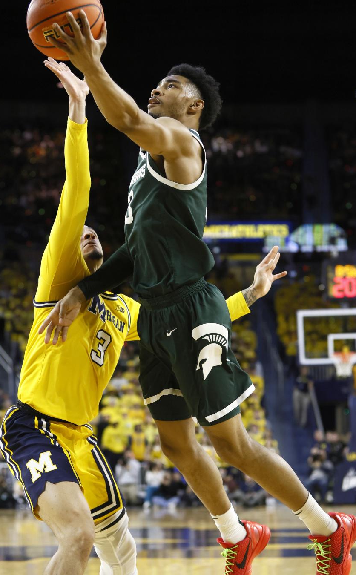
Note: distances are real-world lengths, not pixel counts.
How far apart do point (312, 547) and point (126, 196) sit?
58.7 ft

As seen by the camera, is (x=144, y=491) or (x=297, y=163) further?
(x=297, y=163)

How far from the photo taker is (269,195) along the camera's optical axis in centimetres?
2144

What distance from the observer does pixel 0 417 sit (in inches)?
545

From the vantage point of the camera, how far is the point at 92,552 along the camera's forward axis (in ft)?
27.2

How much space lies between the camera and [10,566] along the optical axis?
703 centimetres

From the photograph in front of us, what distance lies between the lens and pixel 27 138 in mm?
21201

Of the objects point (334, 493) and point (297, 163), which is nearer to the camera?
point (334, 493)

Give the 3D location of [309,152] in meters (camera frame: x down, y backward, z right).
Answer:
(-4.02, -22.35, 3.91)

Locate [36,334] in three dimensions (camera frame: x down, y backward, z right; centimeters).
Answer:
(26, -420, -79)

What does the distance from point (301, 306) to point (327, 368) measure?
291 cm

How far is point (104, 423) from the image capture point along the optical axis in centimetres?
1352

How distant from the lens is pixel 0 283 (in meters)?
17.3

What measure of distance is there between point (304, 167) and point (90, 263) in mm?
18584

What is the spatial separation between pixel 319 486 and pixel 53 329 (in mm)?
9951

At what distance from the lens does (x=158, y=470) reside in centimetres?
1297

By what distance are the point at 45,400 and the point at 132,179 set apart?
4.25 ft

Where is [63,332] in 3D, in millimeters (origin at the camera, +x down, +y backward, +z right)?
(244, -4029, -617)

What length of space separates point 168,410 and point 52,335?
750 millimetres

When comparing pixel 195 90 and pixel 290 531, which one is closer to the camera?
pixel 195 90

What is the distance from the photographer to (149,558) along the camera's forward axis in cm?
752

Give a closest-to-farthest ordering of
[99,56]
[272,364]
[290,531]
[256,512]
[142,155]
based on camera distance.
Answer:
[99,56] → [142,155] → [290,531] → [256,512] → [272,364]

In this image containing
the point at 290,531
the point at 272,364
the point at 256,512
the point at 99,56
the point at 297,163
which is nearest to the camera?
the point at 99,56
